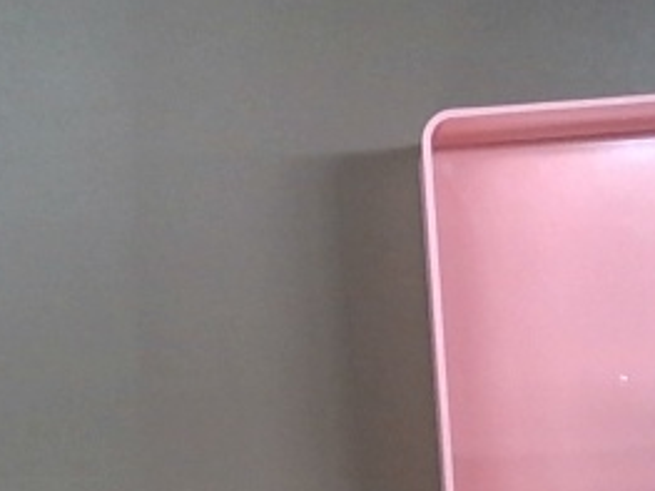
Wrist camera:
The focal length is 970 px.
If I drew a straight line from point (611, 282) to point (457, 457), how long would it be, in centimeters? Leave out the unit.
14.0
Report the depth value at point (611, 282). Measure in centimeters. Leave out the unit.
57.5
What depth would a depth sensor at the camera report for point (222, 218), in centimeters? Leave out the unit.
57.0
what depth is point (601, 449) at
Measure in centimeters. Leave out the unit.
57.8
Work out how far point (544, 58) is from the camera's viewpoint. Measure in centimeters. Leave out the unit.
57.1
